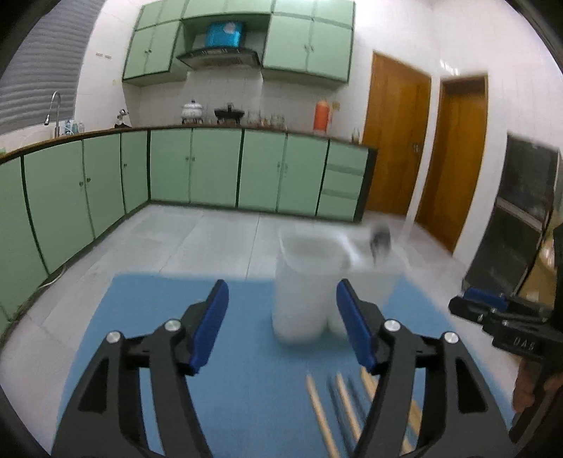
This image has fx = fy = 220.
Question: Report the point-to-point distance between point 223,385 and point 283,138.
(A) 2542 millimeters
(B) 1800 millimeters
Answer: (B) 1800 millimeters

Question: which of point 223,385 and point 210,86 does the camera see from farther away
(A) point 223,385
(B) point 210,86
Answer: (B) point 210,86

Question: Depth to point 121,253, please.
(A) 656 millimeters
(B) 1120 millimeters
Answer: (B) 1120 millimeters

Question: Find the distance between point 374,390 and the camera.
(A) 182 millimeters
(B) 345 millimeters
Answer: (A) 182 millimeters

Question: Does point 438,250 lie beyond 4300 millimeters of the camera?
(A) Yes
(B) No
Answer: (B) No

